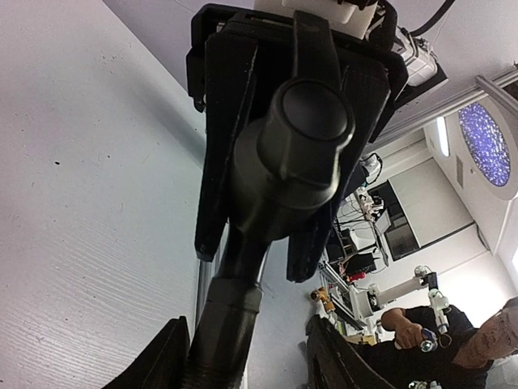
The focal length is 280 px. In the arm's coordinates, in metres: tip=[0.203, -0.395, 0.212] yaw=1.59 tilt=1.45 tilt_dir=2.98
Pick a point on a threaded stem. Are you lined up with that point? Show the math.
Threaded stem: pixel (218, 349)
Where the gripper would land, going straight down: (57, 356)
Offset right in the image ≈ -0.013 m (measured parallel to the ground, though from here the point appears right of the landing spot)
Offset up in the image ≈ -0.012 m (measured parallel to the ground, though from here the point appears above the landing spot)
Image right, in the arm's axes = (cos(yaw), sin(yaw)) = (cos(1.59), sin(1.59)) = (-0.019, 1.000)
Image up, in the arm's axes = (-sin(yaw), cos(yaw)) = (-1.000, -0.019)
Move = offset right × image right + offset up × image up = -0.013 × (-0.019, 1.000) + (-0.012) × (-1.000, -0.019) = (0.012, -0.013) m
Goal = tip + move = (0.203, -0.395) + (0.012, -0.013) = (0.215, -0.408) m
Length of the move = √(0.012² + (-0.013)²) = 0.018 m
Lined up (within 0.02 m)? 0.018 < 0.02, so yes
